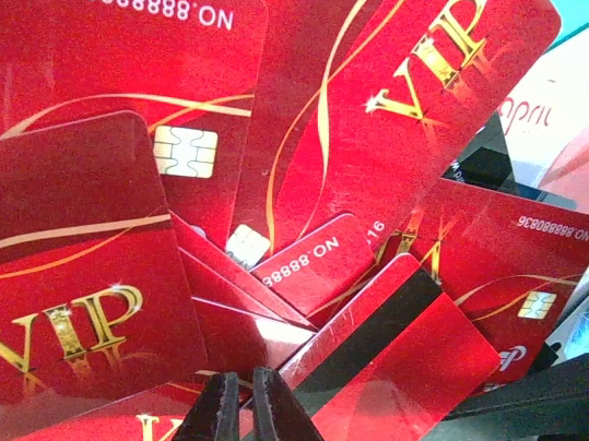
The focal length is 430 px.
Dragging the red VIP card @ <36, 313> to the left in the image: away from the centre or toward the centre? away from the centre
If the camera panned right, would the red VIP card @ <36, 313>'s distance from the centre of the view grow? yes
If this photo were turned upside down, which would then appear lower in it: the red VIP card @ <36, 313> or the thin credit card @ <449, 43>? the thin credit card
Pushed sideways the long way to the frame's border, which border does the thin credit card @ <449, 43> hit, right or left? left
